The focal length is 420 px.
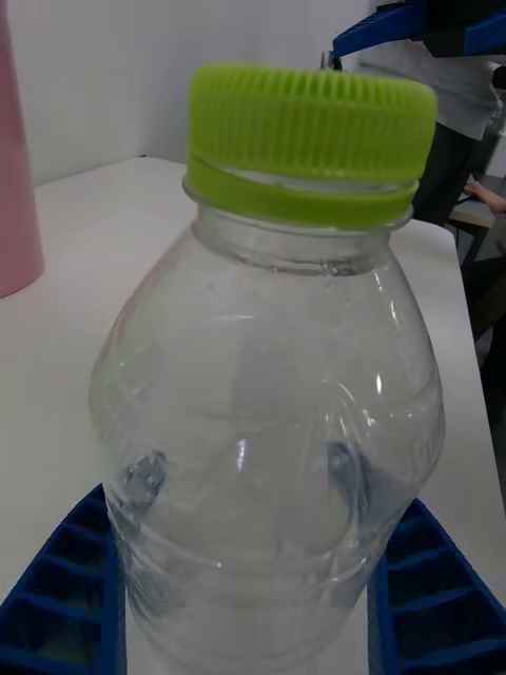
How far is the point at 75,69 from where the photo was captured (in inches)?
23.55

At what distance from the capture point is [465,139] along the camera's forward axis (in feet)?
2.801

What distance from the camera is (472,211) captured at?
126.3 centimetres

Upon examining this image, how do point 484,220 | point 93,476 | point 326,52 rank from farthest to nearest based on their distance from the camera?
1. point 326,52
2. point 484,220
3. point 93,476

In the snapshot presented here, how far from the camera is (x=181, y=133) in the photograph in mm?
925

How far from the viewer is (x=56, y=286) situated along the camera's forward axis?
0.383 meters

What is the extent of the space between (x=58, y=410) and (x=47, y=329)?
0.094m

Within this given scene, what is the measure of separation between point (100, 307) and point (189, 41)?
2.482 ft

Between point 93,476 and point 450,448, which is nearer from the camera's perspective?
point 93,476

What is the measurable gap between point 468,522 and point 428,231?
1.767 feet

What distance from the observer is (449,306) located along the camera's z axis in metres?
0.461

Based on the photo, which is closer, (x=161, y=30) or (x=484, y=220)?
(x=161, y=30)

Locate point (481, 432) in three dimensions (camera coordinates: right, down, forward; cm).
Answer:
(16.8, 6.8, 30.1)

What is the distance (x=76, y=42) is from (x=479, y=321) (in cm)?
75.4

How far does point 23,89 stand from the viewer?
1.749ft

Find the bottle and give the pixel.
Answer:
[268, 422]

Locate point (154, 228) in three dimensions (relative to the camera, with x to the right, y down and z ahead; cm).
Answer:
(-12.3, -14.1, 52.5)

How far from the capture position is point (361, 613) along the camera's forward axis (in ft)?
0.620
